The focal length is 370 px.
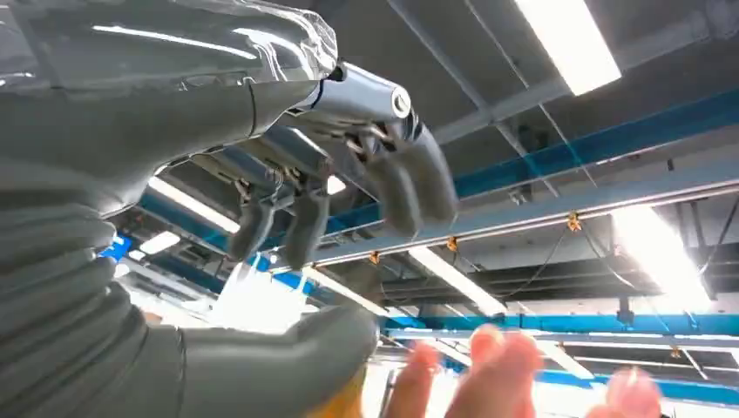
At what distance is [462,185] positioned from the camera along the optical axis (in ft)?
8.87
